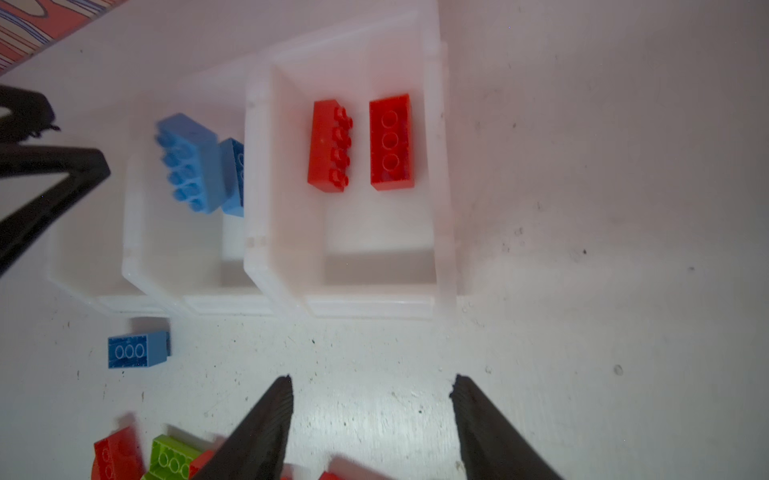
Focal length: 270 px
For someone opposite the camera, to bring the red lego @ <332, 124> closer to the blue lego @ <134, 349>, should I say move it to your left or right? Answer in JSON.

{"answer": "right"}

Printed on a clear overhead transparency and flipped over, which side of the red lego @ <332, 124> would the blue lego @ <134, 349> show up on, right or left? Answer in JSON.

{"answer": "right"}

